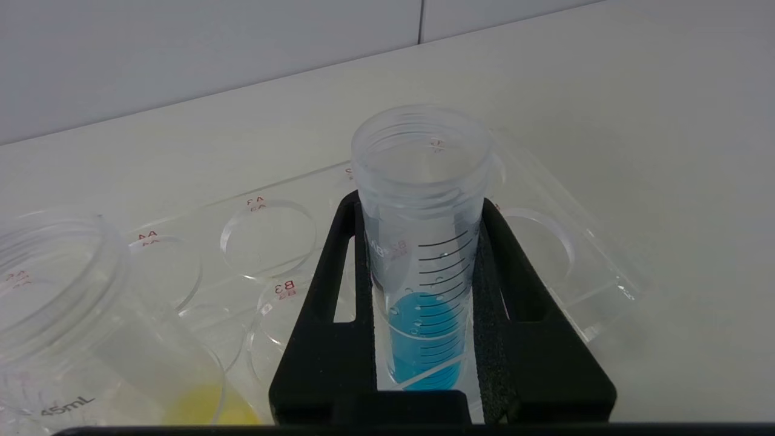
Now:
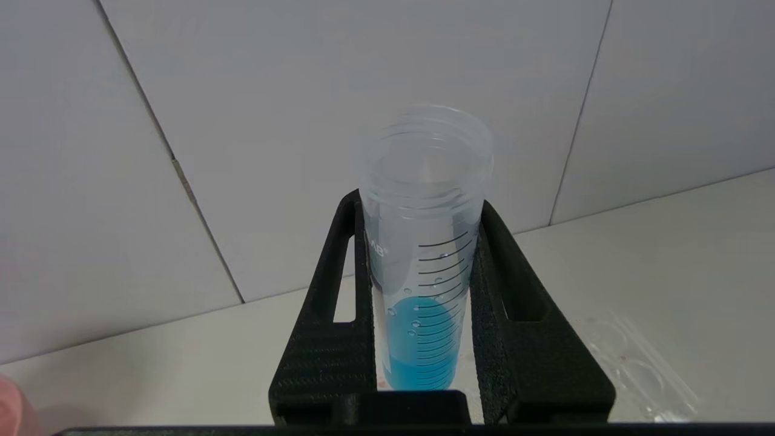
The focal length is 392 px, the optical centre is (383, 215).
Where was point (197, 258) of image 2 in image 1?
out of view
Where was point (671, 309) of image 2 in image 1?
[631, 150]
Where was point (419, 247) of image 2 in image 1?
moved
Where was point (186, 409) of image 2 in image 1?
out of view
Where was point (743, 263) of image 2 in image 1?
[730, 87]
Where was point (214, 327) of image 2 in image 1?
out of view
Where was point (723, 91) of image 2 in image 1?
out of view
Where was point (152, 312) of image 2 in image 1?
out of view
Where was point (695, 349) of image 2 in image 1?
[666, 205]
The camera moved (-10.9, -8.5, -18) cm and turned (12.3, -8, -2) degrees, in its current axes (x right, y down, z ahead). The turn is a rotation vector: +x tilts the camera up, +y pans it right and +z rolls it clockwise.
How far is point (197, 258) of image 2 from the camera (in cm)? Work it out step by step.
Same point in image 1: out of view, so can't triangulate
Depth ≈ 40.3 cm
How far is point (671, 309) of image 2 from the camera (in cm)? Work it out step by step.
Same point in image 1: (631, 150)
Lens distortion: small
Corrected for the turn = (631, 150) rotated by (-12.3, 8, 2) degrees = (713, 243)
Parallax in y = 243 − 309 = -66 px
Pixels from centre = 243 − 215 = 28 px
Depth = (focal length × move down − pixels from centre × move ahead) ÷ parallax = (392 × (-8.5) − 28 × (-18)) ÷ (-66) = (-3332 − (-504)) ÷ (-66) = -2828 ÷ (-66) = 42.8 cm
